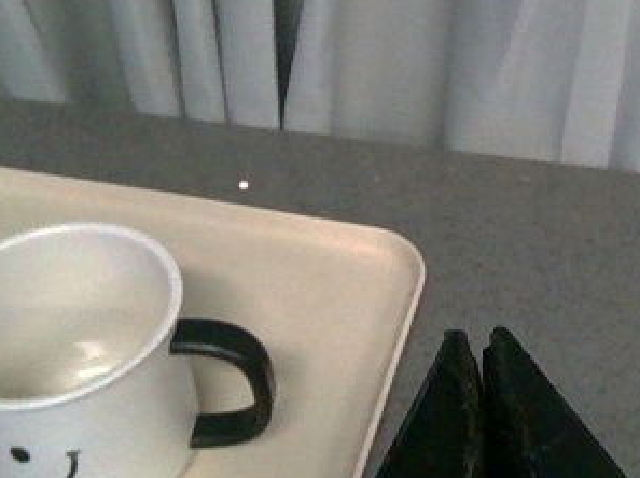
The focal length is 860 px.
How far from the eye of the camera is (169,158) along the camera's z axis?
1.883ft

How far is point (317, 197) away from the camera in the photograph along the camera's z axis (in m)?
0.528

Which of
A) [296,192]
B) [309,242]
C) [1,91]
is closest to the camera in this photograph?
[309,242]

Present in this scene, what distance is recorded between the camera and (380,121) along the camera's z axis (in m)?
0.576

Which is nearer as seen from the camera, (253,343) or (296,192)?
(253,343)

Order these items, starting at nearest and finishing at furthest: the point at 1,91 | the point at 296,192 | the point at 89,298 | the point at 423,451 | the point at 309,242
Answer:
the point at 423,451, the point at 89,298, the point at 309,242, the point at 296,192, the point at 1,91

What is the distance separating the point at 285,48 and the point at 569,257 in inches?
8.99

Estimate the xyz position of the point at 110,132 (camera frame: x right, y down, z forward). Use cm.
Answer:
(-14.3, -7.4, 60.4)

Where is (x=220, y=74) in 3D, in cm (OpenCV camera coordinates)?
(-6.6, -11.1, 58.0)

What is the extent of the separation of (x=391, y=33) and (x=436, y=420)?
469 mm

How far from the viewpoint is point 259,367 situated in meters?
0.333

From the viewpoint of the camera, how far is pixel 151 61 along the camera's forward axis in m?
0.581

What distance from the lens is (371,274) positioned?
0.469 meters

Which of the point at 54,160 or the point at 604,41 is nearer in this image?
the point at 604,41

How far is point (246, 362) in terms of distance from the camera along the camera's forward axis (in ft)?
1.085

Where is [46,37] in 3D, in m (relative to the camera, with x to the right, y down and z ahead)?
(-0.191, -0.142, 0.613)

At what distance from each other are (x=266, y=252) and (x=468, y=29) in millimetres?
174

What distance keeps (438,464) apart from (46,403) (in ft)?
0.798

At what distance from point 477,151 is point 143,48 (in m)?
0.231

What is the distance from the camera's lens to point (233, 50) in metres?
0.557

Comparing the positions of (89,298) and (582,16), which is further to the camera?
(582,16)

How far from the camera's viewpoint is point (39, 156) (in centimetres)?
58.4

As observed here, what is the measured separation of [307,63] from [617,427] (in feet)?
0.966
